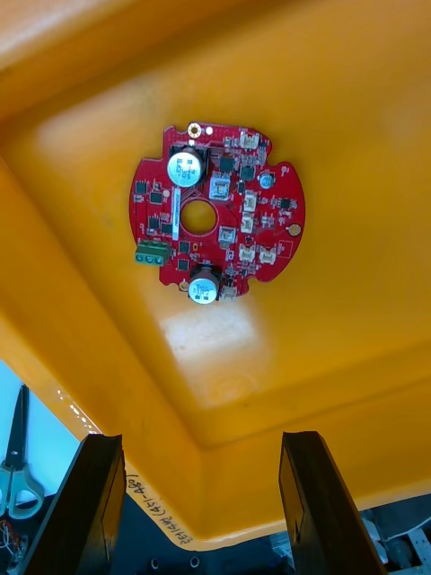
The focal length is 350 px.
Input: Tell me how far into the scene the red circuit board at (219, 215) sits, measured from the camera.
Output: about 18.1 centimetres
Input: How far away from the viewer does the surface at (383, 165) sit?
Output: about 18.2 centimetres
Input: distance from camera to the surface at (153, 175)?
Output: about 17.6 centimetres
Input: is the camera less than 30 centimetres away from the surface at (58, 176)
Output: yes
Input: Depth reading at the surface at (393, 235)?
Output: about 20.1 centimetres
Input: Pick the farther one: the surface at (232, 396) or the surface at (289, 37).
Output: the surface at (232, 396)
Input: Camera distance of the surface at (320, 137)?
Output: about 17.4 centimetres
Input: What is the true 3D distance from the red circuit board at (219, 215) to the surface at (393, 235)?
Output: about 10.3 centimetres
